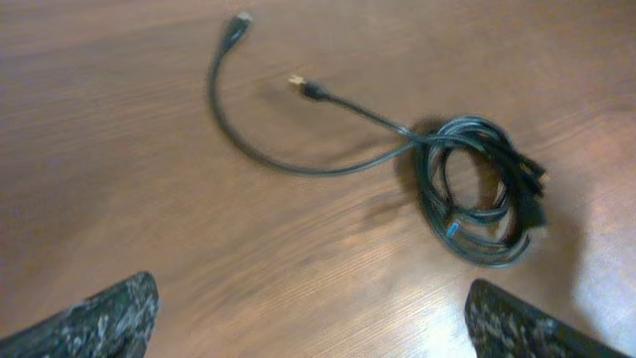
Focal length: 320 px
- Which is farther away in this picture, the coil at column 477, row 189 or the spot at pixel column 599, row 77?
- the spot at pixel column 599, row 77
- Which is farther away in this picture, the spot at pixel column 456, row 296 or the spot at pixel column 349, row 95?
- the spot at pixel column 349, row 95
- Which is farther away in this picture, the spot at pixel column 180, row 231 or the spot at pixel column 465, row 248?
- the spot at pixel column 465, row 248
